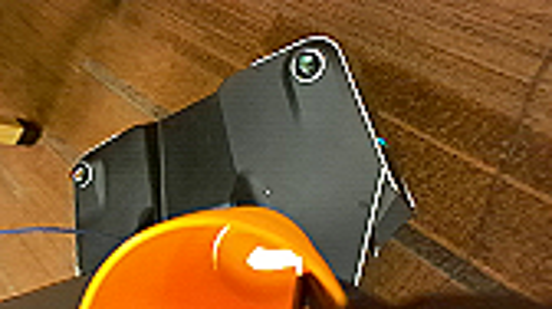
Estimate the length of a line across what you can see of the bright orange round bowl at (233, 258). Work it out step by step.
Actual size ≈ 7.7 cm
Edge pixels: (110, 258), (320, 258)
Apparent size = 320 - 110 = 210 px
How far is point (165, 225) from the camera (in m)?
0.125
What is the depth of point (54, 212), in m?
1.080
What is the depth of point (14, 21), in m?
1.232
